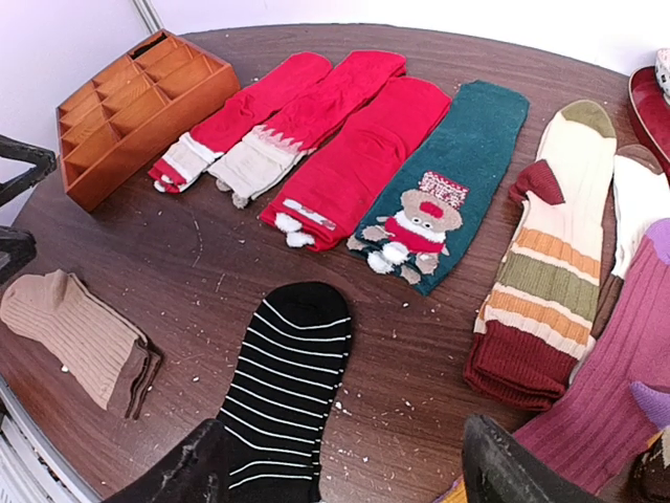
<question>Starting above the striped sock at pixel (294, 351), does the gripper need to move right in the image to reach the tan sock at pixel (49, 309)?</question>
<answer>no</answer>
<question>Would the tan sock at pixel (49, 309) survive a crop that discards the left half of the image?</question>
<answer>no</answer>
